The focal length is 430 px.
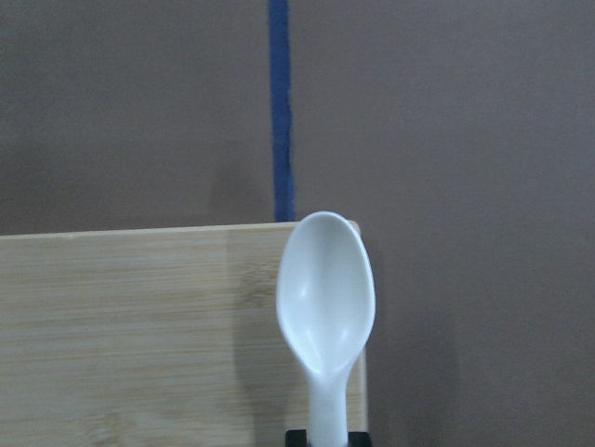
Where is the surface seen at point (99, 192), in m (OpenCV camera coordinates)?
(-0.091, -0.015, 0.200)

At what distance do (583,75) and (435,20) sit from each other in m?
0.079

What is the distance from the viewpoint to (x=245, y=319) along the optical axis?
0.595ft

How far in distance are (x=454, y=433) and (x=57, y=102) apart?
24.1 cm

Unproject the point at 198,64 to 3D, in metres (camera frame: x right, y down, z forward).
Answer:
(-0.047, -0.076, 0.205)

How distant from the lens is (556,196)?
0.210m

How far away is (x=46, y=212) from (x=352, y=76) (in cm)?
15.7

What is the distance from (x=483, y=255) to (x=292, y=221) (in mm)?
93

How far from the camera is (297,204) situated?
203 millimetres

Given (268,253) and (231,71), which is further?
(231,71)

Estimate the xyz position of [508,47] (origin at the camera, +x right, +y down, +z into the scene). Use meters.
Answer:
(0.104, -0.088, 0.212)

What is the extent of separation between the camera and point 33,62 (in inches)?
7.97

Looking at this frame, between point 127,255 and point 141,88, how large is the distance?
3.19 inches

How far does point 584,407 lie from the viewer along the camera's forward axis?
20.5cm

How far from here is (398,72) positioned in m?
0.209

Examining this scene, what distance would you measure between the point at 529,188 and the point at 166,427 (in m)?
0.197

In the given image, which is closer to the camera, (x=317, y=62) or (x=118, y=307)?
(x=118, y=307)

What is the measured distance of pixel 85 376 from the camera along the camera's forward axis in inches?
6.92

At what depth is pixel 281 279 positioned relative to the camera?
154 millimetres

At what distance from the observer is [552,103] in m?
0.212

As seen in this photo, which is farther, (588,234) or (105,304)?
(588,234)
